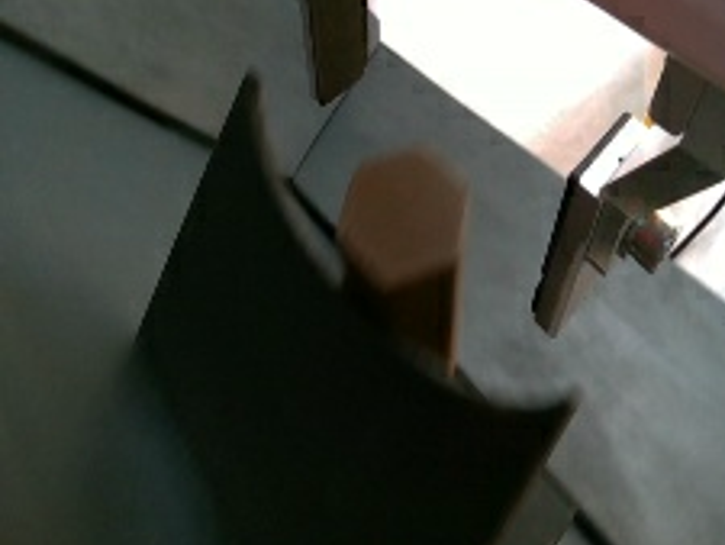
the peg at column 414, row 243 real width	2.6 cm
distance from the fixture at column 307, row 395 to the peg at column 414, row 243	3.9 cm
